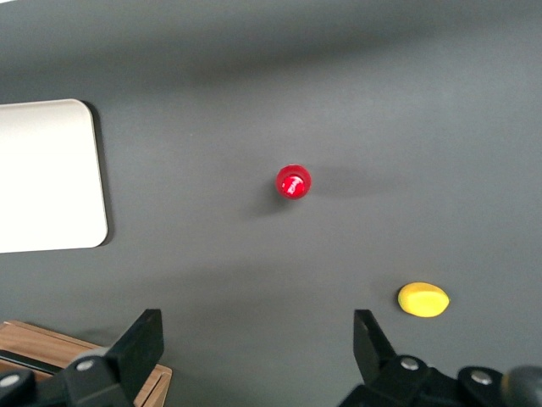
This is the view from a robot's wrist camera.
The z-distance from the camera to point (x=289, y=17) is 55.5 centimeters.
Point (x=161, y=93) has a depth from the camera of 57.7 centimeters.
Point (x=366, y=34) appears at a camera distance of 55.5 centimeters.
The vector from point (x=366, y=34) to point (x=161, y=93) has a length of 37.1 centimeters.
The distance between the lens and point (x=240, y=166) is 59.0 centimeters.
The range from the camera to point (x=314, y=21) is 55.5 centimeters.
